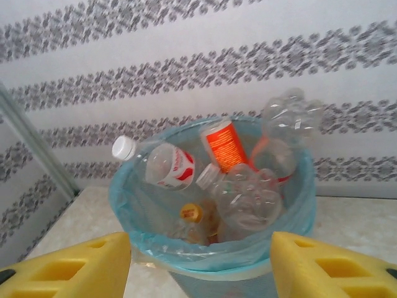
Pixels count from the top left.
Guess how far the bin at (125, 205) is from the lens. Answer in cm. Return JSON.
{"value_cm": 31.3}
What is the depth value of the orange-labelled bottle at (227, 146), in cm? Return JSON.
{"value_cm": 38.7}
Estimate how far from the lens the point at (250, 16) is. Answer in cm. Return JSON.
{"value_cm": 41.2}
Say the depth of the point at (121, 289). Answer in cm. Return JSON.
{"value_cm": 8.5}
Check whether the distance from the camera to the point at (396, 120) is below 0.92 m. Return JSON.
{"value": true}
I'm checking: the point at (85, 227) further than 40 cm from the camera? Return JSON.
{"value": true}
